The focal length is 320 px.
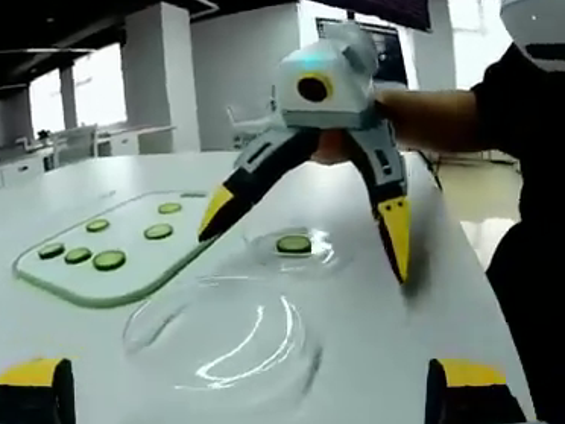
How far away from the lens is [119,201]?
48.5 cm

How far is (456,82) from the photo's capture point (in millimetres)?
3922

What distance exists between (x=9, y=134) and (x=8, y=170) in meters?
5.00

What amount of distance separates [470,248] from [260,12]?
5183 mm

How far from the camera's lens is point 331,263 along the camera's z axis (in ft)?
0.88

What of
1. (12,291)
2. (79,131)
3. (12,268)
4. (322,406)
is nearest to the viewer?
(322,406)

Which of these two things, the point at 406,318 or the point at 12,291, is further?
the point at 12,291

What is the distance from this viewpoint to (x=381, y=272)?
249mm

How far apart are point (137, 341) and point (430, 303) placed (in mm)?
197

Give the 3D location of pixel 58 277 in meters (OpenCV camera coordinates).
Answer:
(-0.201, 0.061, 0.235)

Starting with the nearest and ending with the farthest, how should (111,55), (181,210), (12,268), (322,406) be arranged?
(322,406)
(12,268)
(181,210)
(111,55)

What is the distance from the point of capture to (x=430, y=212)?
1.225 feet

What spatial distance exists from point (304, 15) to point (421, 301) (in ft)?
16.40

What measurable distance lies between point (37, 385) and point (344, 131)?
0.26 meters

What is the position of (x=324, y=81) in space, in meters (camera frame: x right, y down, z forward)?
(0.032, -0.094, 0.218)

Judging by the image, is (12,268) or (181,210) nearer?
(12,268)

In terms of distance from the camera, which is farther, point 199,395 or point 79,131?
point 79,131

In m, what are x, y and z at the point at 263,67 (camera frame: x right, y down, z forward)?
(-0.257, -2.223, 4.607)

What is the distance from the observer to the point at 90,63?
476.9 cm

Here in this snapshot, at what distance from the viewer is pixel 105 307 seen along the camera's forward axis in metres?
0.21

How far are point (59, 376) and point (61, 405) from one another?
14 mm

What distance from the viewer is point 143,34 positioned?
3.88 metres

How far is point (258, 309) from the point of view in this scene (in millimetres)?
212
